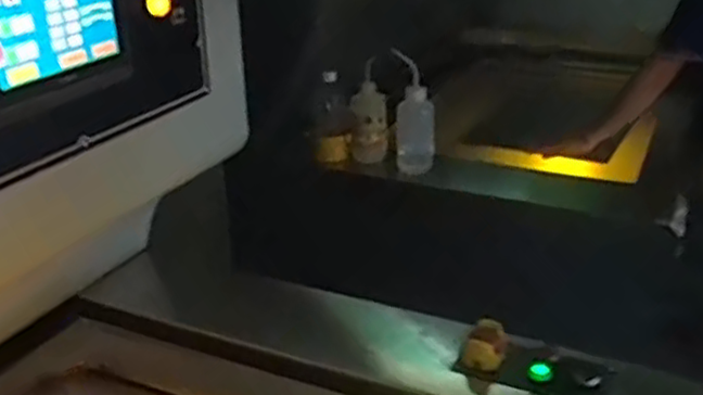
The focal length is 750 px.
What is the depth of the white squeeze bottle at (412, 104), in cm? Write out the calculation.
Opposite edges: (405, 55), (412, 175)
Actual span ~ 24.5 cm
Span in pixels = sqrt((412 - 405)**2 + (175 - 55)**2) = 120 px
Depth = focal length * actual span / span in pixels = 750 * 24.5 / 120 = 153.1 cm
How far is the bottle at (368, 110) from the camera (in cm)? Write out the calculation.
Opposite edges: (369, 58), (373, 163)
Actual span ~ 22.2 cm
Span in pixels = sqrt((373 - 369)**2 + (163 - 58)**2) = 105 px
Depth = focal length * actual span / span in pixels = 750 * 22.2 / 105 = 158.6 cm
